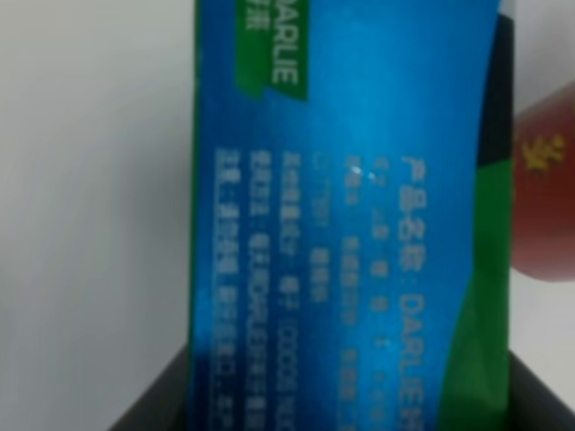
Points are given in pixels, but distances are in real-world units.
From point x=279, y=231, how far is point x=458, y=339? Round it. Use a full sentence. Answer: The vector from point x=279, y=231 to point x=458, y=339 has a length of 3 centimeters.
Of the box at x=350, y=224 and point x=164, y=167, which is a longer way from the camera? Use a full sentence. Answer: Of the box at x=350, y=224 and point x=164, y=167, the one with the larger depth is point x=164, y=167.
Depth of point x=381, y=408 from the viewer? Round it. Use a full sentence. Answer: Measured from the camera, point x=381, y=408 is 10 centimeters away.
